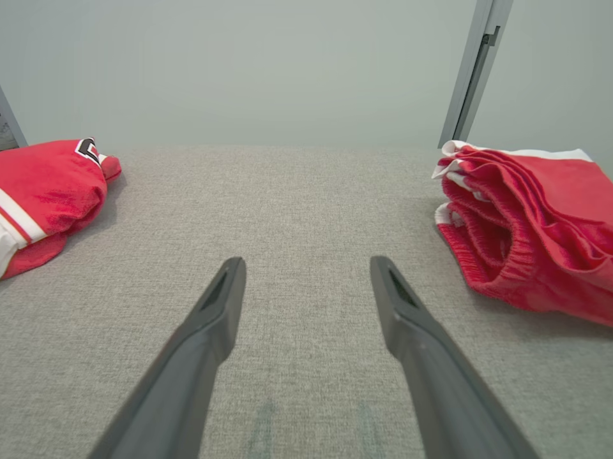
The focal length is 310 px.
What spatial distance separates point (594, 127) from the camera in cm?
68.0

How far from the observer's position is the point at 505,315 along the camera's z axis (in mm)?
185

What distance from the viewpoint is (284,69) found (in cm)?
63.1

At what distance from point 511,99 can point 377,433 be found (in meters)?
0.76

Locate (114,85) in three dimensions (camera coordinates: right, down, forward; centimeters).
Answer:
(-39.9, -30.0, 65.6)

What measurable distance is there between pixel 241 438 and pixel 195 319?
0.10 metres

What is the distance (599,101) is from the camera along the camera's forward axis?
645mm

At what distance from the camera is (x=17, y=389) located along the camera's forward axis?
0.15 m

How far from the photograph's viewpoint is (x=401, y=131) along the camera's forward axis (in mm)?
698

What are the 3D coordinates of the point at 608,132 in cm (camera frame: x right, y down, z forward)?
(70.1, -22.8, 68.3)

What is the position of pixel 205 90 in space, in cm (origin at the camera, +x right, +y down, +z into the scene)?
(-20.9, -28.8, 65.9)

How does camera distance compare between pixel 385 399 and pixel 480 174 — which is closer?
pixel 385 399

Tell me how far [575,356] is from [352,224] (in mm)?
168

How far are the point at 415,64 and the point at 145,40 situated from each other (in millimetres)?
525

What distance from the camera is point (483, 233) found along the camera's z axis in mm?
213

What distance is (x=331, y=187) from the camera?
1.019ft

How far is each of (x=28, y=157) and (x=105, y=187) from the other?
0.193 feet

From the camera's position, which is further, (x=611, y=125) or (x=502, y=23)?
(x=611, y=125)

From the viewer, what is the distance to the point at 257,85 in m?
0.65

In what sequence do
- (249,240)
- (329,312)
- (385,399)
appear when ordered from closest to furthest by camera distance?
(385,399)
(329,312)
(249,240)

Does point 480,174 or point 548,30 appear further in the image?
point 548,30

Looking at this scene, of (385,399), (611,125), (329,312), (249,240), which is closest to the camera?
(385,399)

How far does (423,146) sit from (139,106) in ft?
2.08
